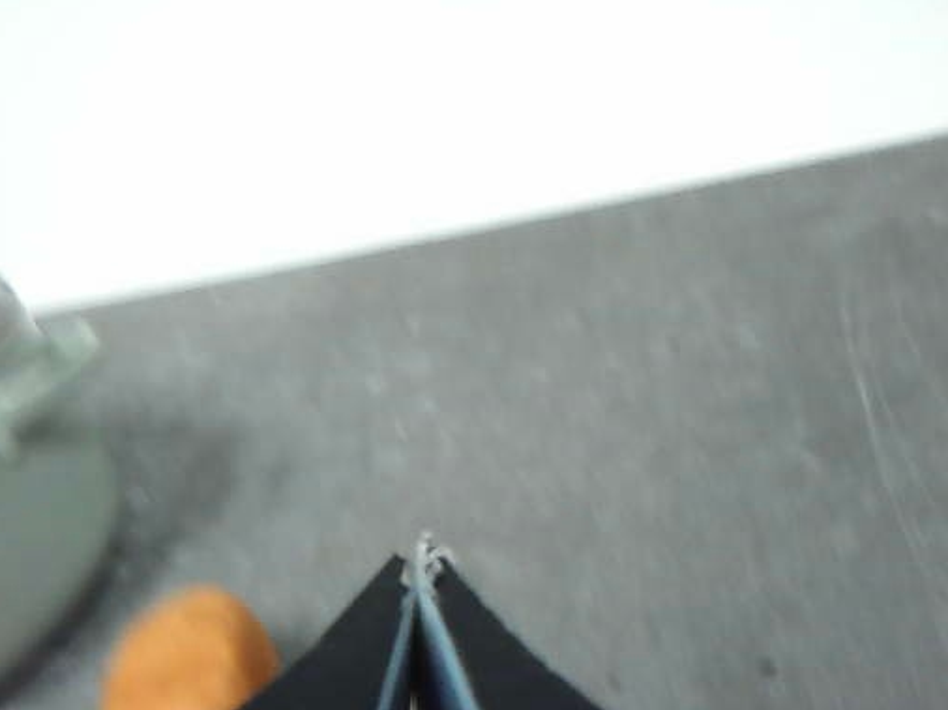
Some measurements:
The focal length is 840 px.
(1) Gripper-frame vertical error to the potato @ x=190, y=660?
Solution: 11cm down
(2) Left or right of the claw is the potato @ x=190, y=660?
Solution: Left
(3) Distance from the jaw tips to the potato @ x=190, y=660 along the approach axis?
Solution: 14cm
